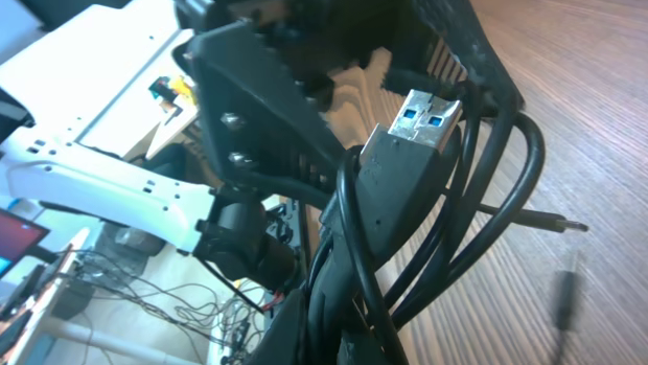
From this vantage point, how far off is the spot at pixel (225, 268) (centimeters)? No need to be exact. approximately 37cm
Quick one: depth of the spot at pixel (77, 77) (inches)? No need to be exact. approximately 110in
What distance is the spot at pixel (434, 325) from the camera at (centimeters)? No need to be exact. approximately 32cm
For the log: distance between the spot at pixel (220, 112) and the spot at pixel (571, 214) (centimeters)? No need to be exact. approximately 32cm
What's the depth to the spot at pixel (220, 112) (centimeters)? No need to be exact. approximately 12cm
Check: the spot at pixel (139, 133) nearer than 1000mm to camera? no
